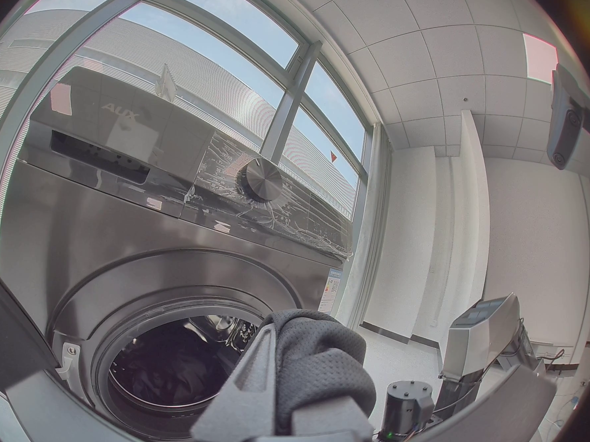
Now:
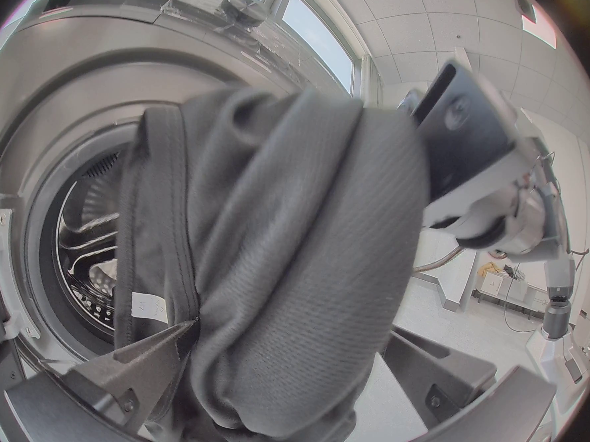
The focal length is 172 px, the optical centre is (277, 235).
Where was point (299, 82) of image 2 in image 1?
[304, 241]
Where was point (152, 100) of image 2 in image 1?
[187, 287]
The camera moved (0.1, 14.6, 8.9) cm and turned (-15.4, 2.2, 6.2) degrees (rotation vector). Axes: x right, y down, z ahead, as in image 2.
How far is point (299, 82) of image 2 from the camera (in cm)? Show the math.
In image 1: (304, 241)
Lens distortion: too large to triangulate
Depth by eye ≈ 19.1 cm
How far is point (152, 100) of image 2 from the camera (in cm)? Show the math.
In image 1: (187, 287)
Lens distortion: too large to triangulate
Depth by eye ≈ 10.7 cm
